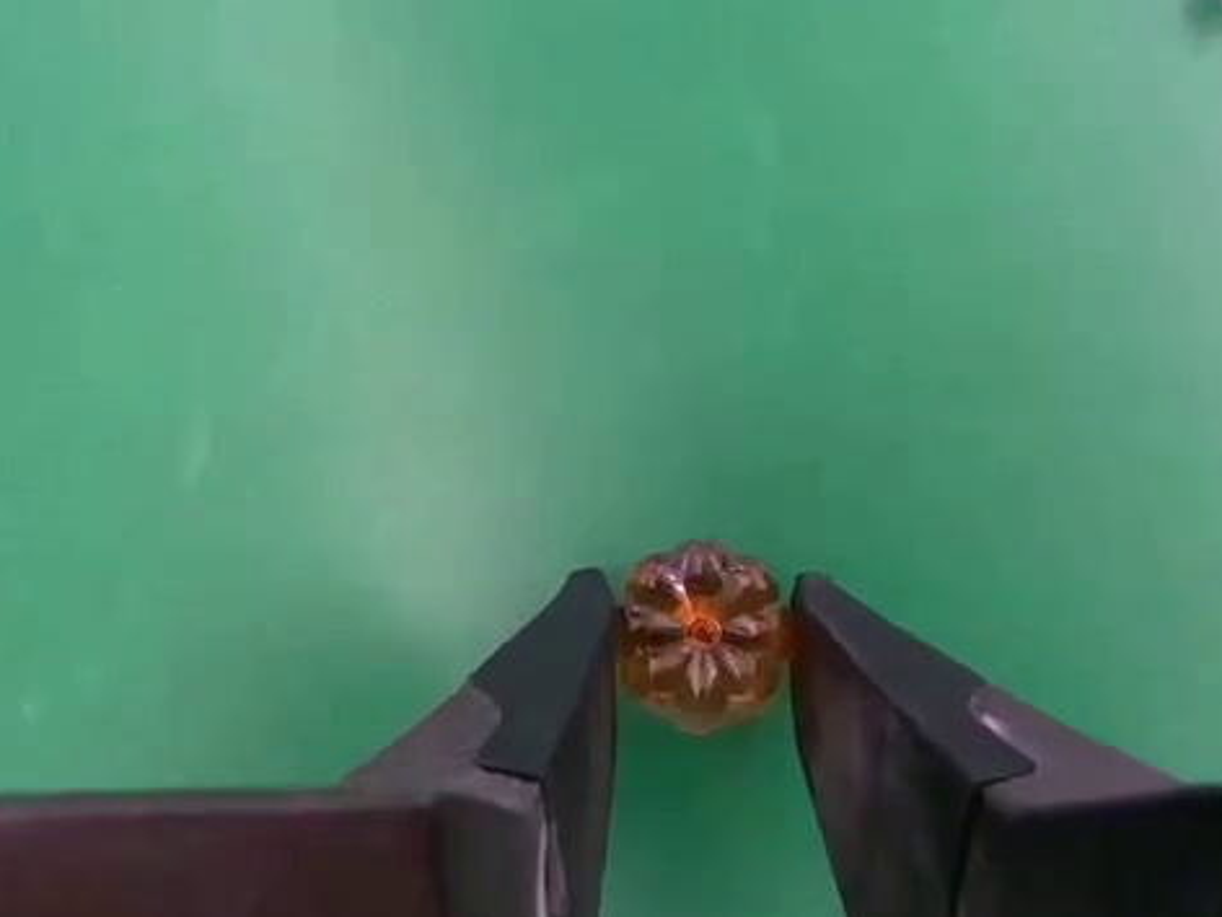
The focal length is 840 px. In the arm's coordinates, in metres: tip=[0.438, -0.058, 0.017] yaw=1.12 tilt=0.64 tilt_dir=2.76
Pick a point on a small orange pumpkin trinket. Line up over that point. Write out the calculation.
Small orange pumpkin trinket: at (702, 635)
Going straight down, the gripper lands at: (704, 619)
Gap right in the image ≈ -0.001 m
Gap up in the image ≈ -0.003 m
Image right, in the arm's axes = (cos(yaw), sin(yaw)) = (cos(1.12), sin(1.12)) = (0.436, 0.900)
Image up, in the arm's axes = (-sin(yaw), cos(yaw)) = (-0.900, 0.436)
Move = gap right × image right + gap up × image up = -0.001 × (0.436, 0.900) + (-0.003) × (-0.900, 0.436) = (0.002, -0.002) m
Goal = tip + move = (0.438, -0.058) + (0.002, -0.002) = (0.440, -0.060) m
Length of the move = √(0.002² + (-0.002)²) = 0.003 m
Lined up before the move (within 0.02 m)? 0.003 < 0.02, so yes
